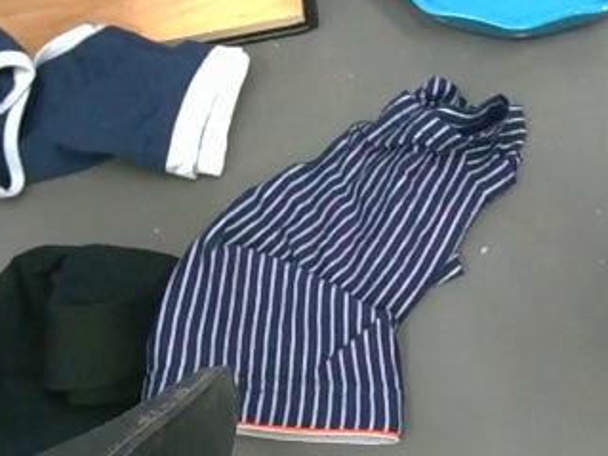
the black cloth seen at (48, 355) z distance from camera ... 34.3 centimetres
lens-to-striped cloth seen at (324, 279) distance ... 37.9 centimetres
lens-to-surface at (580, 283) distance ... 36.1 centimetres
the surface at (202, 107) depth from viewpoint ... 42.5 centimetres
